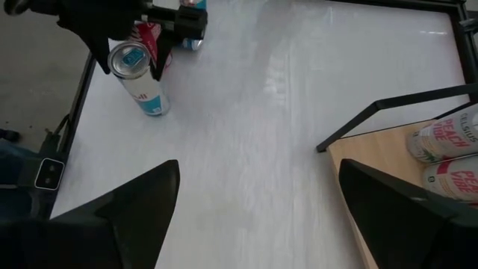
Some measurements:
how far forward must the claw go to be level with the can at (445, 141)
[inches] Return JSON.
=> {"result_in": 8}
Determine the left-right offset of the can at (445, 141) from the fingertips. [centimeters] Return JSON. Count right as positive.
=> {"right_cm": 26}
